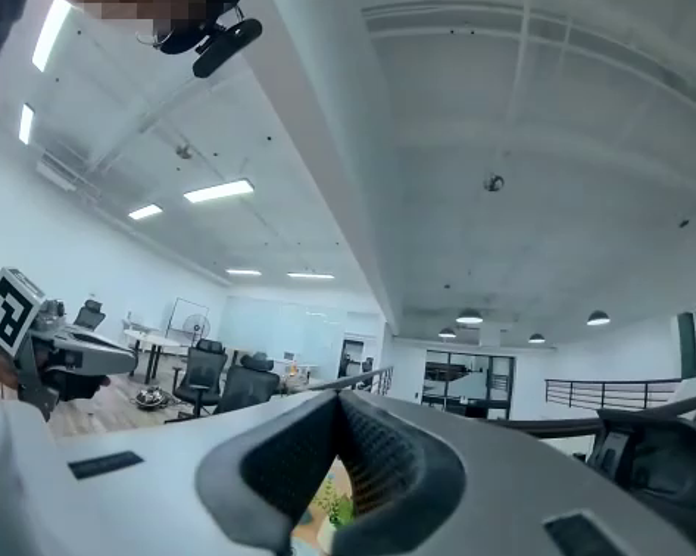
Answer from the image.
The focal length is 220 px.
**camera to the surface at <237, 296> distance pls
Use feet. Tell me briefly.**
Approximately 18.0ft.

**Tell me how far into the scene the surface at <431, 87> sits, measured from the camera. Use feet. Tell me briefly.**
5.0ft, roughly.

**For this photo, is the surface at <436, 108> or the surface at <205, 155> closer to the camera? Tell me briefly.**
The surface at <436, 108>, I think.

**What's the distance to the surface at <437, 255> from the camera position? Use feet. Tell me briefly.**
Its depth is about 11.9ft.

